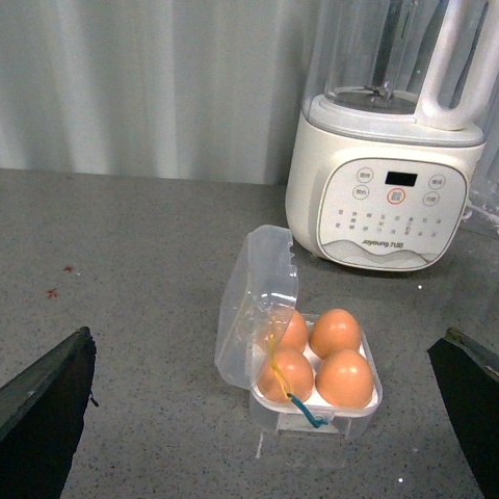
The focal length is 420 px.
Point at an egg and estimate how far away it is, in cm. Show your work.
Position in the image: (345, 378)
Edge pixels: (316, 378), (373, 378)
Size in the image = 373 - 316 = 57 px
True size ≈ 4.2 cm
Distance = focal length · true size / size in the image = 420 · 4.2 / 57 = 30.9 cm
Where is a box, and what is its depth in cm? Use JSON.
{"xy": [262, 288], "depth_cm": 24.3}
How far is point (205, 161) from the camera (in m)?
0.721
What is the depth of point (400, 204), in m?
0.441
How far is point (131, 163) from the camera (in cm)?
73.4
